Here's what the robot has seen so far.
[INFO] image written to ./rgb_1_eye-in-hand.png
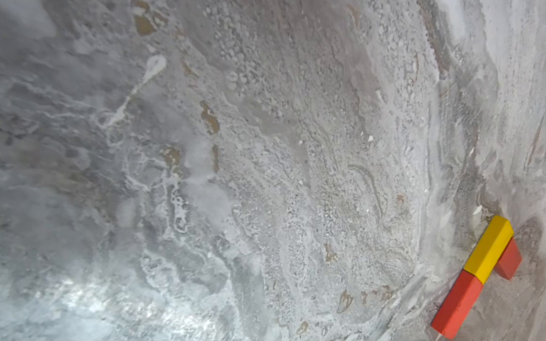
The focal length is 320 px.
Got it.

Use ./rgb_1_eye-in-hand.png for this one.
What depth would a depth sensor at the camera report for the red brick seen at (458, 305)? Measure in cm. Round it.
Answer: 26 centimeters.
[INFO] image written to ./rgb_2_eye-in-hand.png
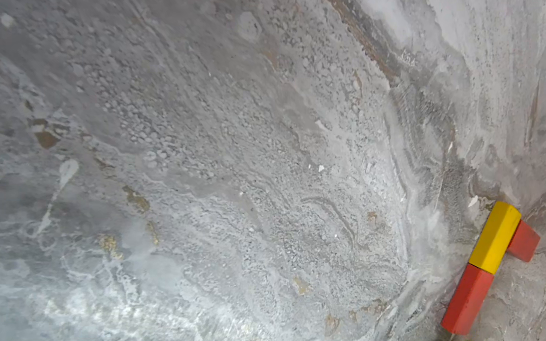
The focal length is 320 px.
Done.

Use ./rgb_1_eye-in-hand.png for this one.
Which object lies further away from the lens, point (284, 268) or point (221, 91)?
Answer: Point (284, 268).
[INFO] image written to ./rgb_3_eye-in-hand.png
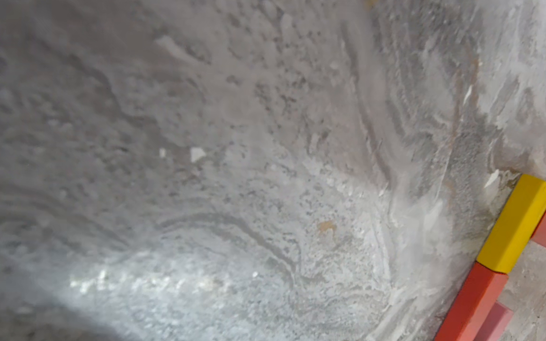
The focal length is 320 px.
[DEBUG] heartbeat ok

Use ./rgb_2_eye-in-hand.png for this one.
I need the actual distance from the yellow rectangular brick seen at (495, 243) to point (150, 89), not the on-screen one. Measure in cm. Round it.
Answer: 28 centimeters.
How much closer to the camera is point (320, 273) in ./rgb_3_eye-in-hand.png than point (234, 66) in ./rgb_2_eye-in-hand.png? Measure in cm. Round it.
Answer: 3 centimeters.
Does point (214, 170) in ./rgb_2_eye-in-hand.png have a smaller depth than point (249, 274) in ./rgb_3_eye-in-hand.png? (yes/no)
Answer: No.
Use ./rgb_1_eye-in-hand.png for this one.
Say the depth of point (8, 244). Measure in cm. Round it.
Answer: 11 centimeters.
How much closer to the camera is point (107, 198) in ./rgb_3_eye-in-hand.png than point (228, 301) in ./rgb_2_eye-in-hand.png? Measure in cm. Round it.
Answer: 9 centimeters.
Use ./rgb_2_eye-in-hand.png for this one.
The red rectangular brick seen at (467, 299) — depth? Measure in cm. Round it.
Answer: 25 centimeters.
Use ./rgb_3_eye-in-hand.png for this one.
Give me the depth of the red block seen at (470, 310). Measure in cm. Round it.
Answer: 18 centimeters.
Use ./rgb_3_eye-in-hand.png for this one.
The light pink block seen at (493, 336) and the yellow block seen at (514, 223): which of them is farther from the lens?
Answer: The light pink block.
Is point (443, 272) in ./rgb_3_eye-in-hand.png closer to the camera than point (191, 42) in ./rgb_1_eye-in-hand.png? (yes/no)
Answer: No.
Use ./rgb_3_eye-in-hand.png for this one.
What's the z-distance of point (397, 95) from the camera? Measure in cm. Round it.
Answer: 11 centimeters.
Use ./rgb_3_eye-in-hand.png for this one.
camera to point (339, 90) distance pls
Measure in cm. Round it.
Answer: 10 centimeters.
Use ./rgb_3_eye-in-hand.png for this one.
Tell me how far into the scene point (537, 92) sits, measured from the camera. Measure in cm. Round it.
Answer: 15 centimeters.
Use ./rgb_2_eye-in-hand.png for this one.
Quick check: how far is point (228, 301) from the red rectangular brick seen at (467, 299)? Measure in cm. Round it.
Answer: 21 centimeters.
